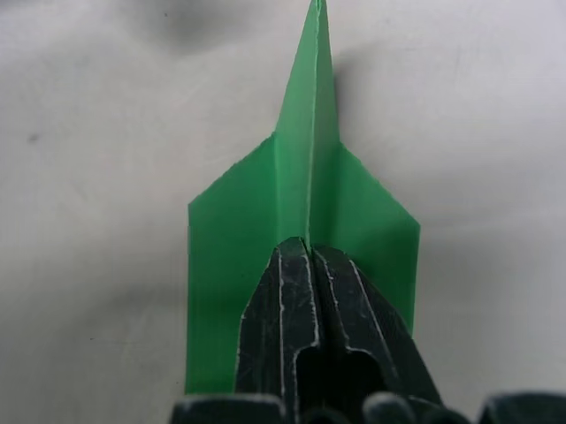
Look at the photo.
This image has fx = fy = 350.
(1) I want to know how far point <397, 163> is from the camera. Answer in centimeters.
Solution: The camera is 11.9 cm from point <397, 163>.
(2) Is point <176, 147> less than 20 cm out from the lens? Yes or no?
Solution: Yes.
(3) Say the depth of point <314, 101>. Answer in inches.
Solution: Around 4.3 in.
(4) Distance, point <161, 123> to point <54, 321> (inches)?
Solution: Roughly 2.9 in.
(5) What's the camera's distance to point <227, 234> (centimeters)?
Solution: Point <227, 234> sits about 11.3 cm away.
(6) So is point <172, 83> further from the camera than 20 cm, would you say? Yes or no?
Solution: No.
